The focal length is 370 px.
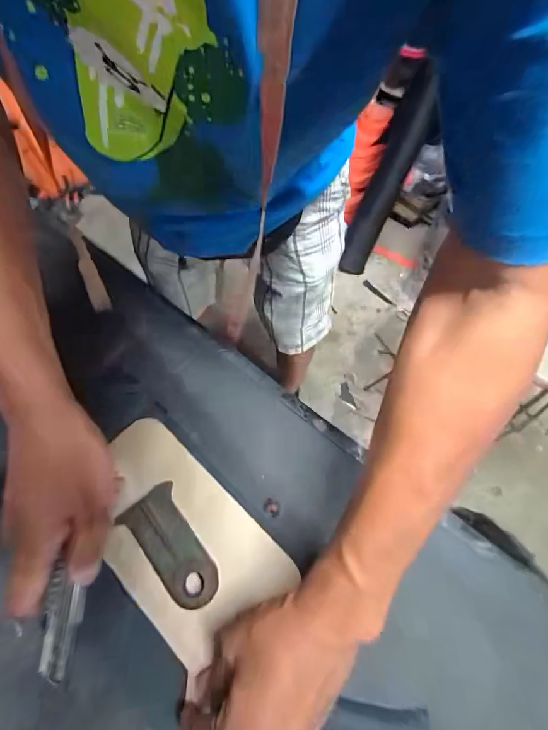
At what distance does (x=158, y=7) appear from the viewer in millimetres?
171

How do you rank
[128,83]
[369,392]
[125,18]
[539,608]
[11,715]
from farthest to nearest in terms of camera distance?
[369,392], [539,608], [11,715], [128,83], [125,18]

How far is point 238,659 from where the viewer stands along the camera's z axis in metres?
0.255

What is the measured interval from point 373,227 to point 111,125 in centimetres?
118.9

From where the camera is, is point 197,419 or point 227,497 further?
point 197,419

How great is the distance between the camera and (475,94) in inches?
6.35

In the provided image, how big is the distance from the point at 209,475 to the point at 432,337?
0.270 metres

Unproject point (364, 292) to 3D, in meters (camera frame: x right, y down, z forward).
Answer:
(0.352, -0.280, 1.426)

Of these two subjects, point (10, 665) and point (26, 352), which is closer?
point (26, 352)

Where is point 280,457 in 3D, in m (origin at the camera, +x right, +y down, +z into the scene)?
(0.007, 0.103, 0.413)

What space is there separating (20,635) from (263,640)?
23.7 centimetres

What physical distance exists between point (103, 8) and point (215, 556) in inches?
15.80

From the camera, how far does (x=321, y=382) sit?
4.086 ft

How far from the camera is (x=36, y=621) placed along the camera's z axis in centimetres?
33.5

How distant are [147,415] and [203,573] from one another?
170mm

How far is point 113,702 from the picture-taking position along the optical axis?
1.035 ft

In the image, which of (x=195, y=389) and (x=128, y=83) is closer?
(x=128, y=83)

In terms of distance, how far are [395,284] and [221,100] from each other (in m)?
1.355

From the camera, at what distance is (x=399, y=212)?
1.603 m

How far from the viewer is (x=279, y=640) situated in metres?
0.248

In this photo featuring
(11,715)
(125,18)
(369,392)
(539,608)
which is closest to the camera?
(125,18)

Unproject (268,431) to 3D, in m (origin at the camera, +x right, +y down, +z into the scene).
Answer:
(-0.006, 0.077, 0.430)

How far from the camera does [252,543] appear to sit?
14.14 inches
